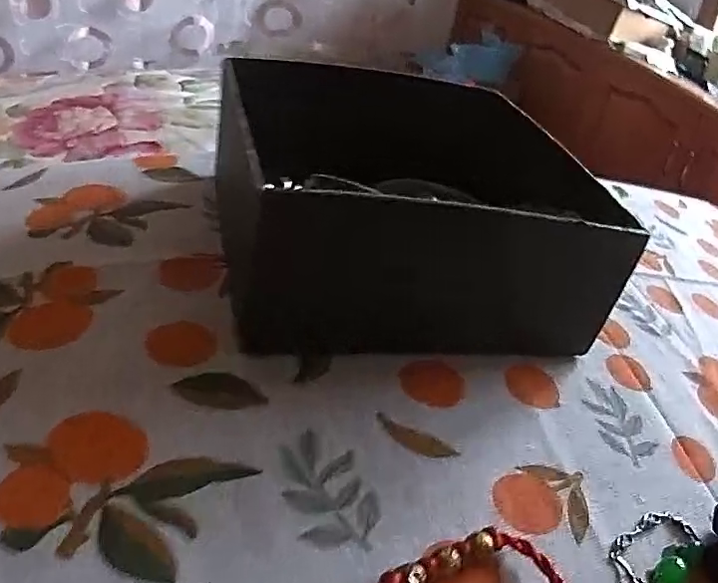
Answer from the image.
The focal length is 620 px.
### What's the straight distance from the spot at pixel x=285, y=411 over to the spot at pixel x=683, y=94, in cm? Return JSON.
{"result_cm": 157.7}

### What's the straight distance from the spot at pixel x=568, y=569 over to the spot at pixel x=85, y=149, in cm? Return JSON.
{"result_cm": 94.5}

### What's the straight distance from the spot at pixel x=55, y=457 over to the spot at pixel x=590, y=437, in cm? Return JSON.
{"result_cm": 16.1}

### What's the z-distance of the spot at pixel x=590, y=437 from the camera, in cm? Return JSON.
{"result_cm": 18.6}

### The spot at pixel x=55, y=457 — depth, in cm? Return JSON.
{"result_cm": 13.9}

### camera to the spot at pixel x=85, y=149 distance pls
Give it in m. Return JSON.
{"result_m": 0.895}

